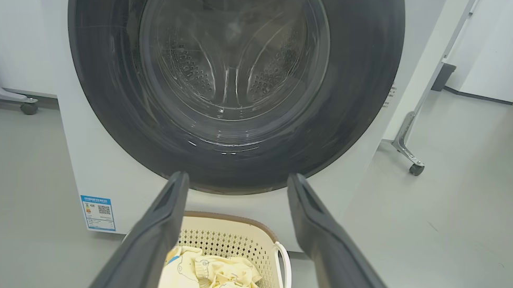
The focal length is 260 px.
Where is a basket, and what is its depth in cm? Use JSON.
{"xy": [229, 236], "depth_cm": 58.4}
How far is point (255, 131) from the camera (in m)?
0.503
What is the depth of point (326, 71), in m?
0.427
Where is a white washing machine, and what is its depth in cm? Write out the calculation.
Pixel: (227, 57)
Opposite edges: (60, 104), (383, 104)
Span in pixels = 383 - 60 = 323 px
True span: about 54.9 cm
Depth = focal length * true span / span in pixels = 260 * 54.9 / 323 = 44.2 cm
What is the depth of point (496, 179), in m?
1.213
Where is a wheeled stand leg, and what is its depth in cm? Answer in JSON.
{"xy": [399, 142], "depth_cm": 124.4}
